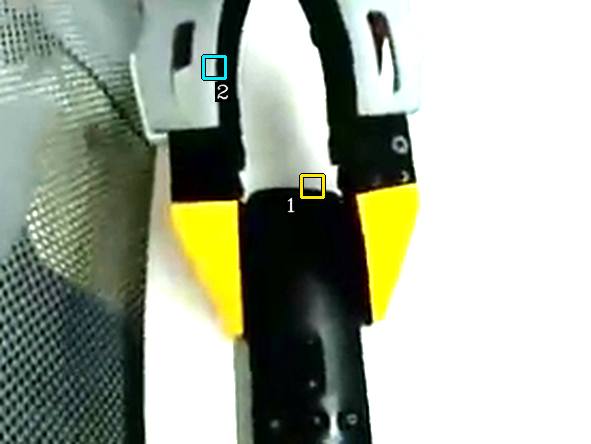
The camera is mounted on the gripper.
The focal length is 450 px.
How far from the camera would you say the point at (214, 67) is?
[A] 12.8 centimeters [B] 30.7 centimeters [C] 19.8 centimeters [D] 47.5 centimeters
[A]
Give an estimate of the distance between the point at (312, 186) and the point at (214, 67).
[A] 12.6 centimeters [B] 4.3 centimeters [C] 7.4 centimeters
[C]
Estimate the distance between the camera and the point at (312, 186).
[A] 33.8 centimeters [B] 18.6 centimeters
[B]
